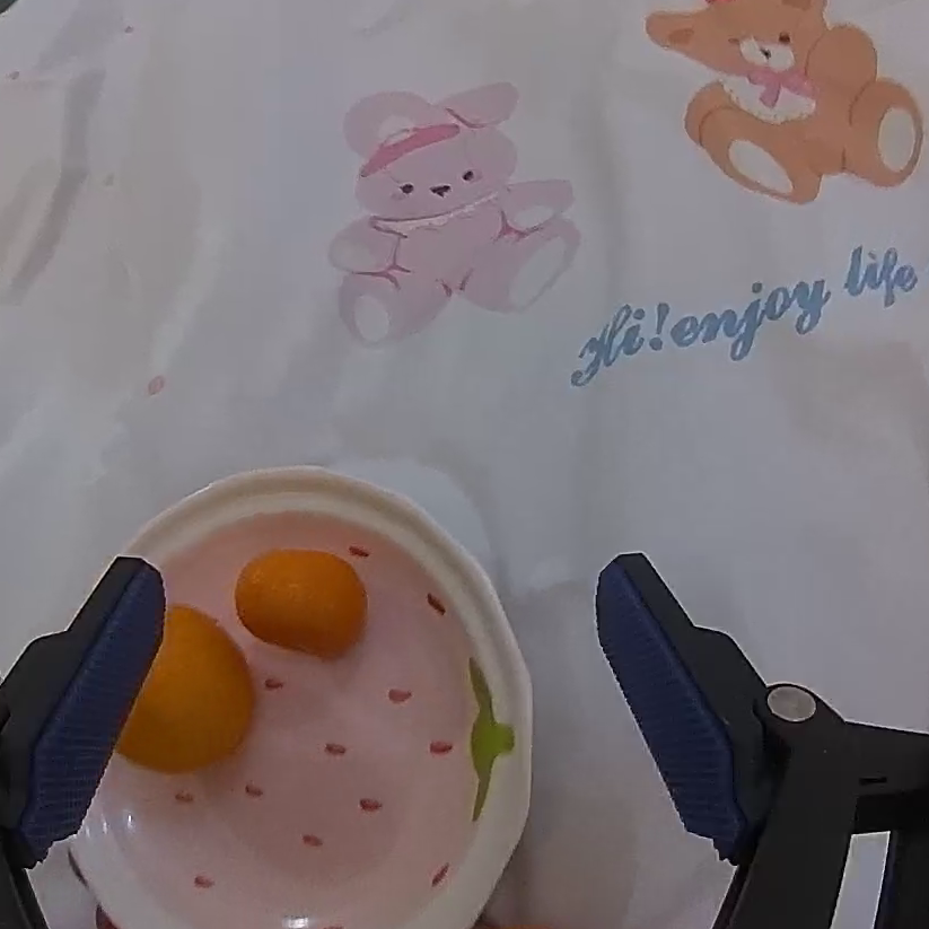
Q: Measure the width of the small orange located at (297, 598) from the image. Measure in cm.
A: 4.5 cm.
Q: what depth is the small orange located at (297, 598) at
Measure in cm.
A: 21.8 cm.
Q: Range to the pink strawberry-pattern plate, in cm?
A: 20.1 cm.
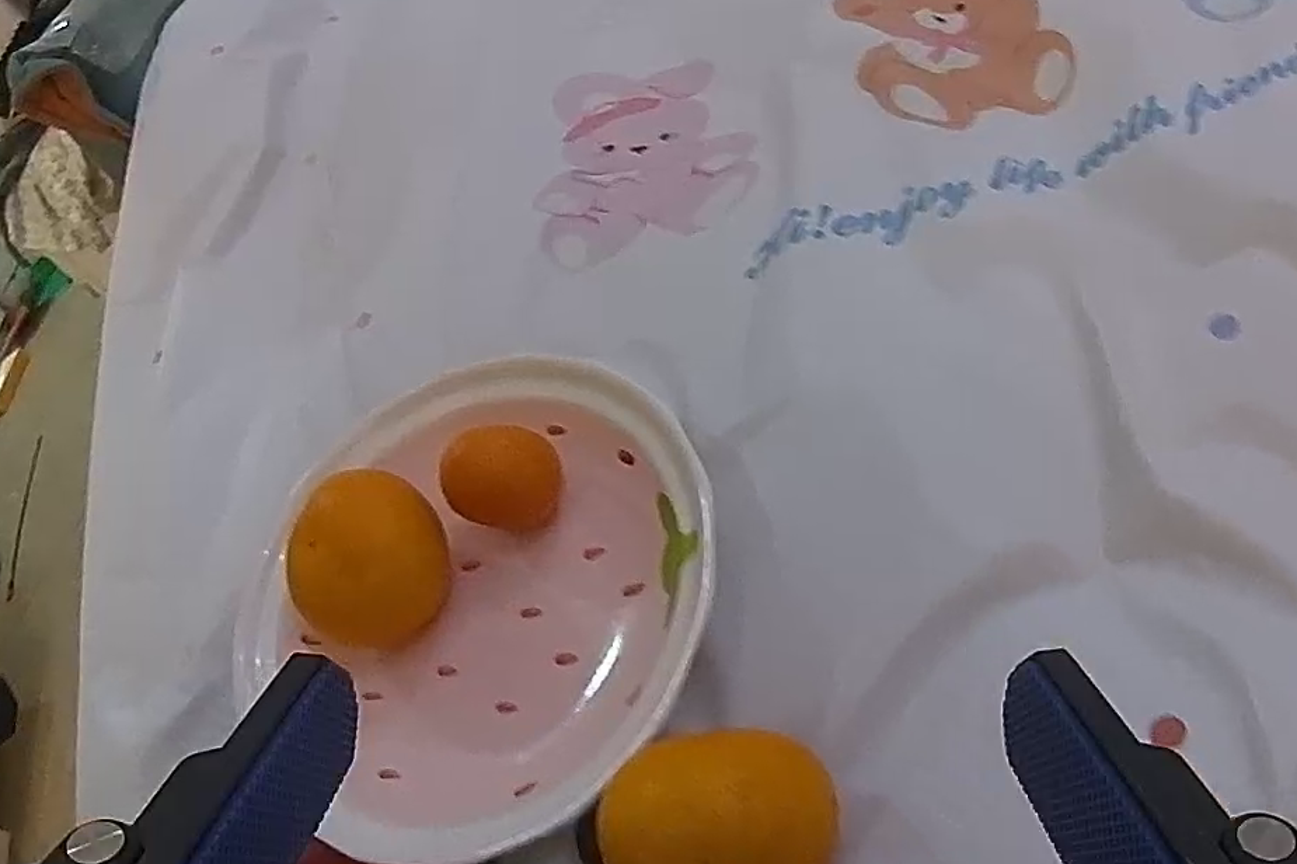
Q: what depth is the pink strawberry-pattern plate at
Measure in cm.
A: 28.7 cm.
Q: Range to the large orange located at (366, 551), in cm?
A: 28.0 cm.
